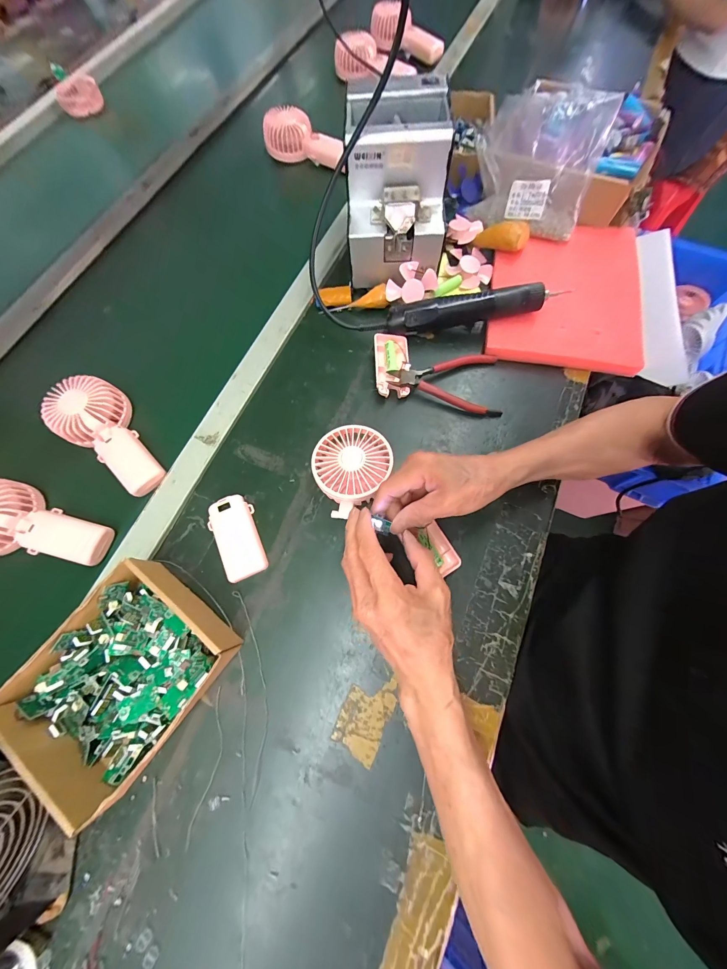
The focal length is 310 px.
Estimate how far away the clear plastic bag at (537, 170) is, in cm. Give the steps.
Edges: (588, 87), (533, 235)
Actual size across the view ~ 21.3 cm
Size in pixels = sqrt((588 - 533)**2 + (235 - 87)**2) = 158 px
Depth = focal length * actual size / size in pixels = 310 * 21.3 / 158 = 41.8 cm
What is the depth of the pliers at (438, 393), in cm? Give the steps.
Edges: (386, 372), (501, 414)
Actual size across the view ~ 16.0 cm
Size in pixels = sqrt((501 - 386)**2 + (414 - 372)**2) = 122 px
Depth = focal length * actual size / size in pixels = 310 * 16.0 / 122 = 40.7 cm
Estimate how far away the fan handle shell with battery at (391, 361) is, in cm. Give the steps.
Edges: (387, 333), (387, 398)
Actual size across the view ~ 8.7 cm
Size in pixels = 398 - 333 = 65 px
Depth = focal length * actual size / size in pixels = 310 * 8.7 / 65 = 41.5 cm
